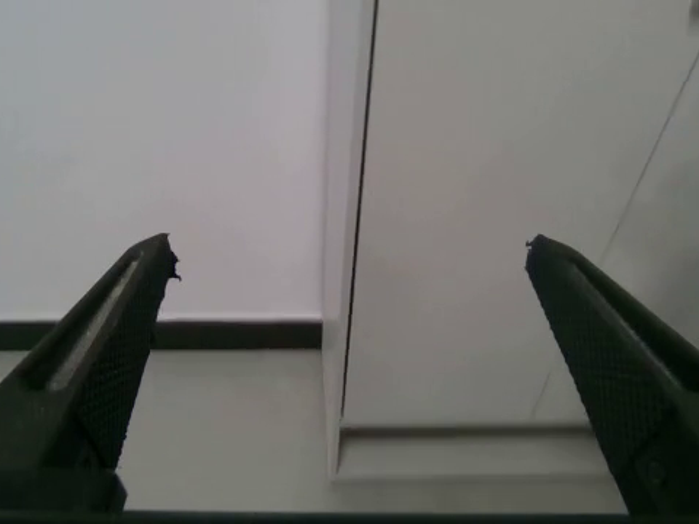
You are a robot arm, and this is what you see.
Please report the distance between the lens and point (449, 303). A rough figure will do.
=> Approx. 457mm.
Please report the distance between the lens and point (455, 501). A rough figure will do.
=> Approx. 630mm.
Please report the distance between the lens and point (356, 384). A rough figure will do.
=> Approx. 511mm.
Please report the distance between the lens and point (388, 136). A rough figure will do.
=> Approx. 354mm.
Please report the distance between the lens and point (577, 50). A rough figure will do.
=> Approx. 339mm.
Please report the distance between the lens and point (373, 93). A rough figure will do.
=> Approx. 334mm.
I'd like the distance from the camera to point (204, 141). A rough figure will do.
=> Approx. 598mm.
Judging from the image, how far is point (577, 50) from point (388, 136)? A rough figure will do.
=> Approx. 141mm.
